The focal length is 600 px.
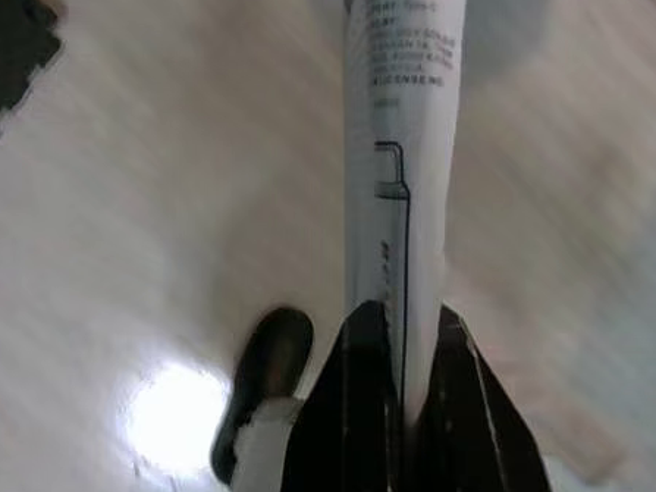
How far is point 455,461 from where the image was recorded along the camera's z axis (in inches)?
2.68

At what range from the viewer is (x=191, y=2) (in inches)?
23.20

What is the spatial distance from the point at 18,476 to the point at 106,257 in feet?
0.687

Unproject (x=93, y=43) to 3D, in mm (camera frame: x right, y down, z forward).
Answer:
(-221, -192, 569)

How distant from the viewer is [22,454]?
1.854 feet

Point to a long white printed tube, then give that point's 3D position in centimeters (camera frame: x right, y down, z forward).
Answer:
(402, 85), at (1.0, -2.1, 7.8)

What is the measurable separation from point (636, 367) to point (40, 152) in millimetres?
686

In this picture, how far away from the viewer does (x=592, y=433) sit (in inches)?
26.82

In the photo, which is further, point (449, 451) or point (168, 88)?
point (168, 88)

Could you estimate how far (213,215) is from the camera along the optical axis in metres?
0.591

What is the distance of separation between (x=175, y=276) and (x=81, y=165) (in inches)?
5.31

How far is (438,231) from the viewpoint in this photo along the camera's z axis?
7.8cm

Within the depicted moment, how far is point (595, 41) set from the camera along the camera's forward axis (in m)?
0.698

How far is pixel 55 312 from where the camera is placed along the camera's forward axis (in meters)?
0.565

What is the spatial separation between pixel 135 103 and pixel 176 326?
0.711 feet

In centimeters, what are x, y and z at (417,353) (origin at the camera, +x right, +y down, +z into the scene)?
(1.2, 1.4, 7.8)

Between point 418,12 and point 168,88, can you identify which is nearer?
point 418,12
